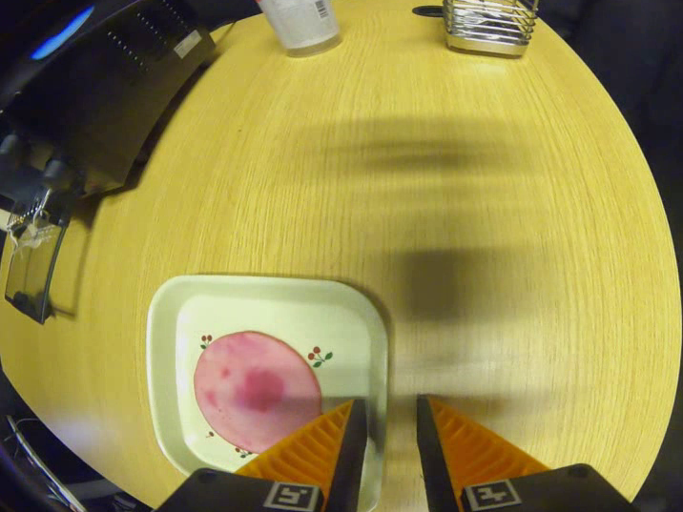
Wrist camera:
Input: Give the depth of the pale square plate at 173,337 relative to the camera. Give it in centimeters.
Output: 18.6 centimeters
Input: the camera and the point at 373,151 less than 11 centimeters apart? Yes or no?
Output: no
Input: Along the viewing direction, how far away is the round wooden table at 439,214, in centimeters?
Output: 16.5 centimeters
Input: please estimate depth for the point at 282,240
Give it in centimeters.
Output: 18.6 centimeters
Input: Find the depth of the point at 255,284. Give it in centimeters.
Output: 17.3 centimeters
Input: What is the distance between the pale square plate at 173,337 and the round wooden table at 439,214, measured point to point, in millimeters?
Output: 193 millimeters
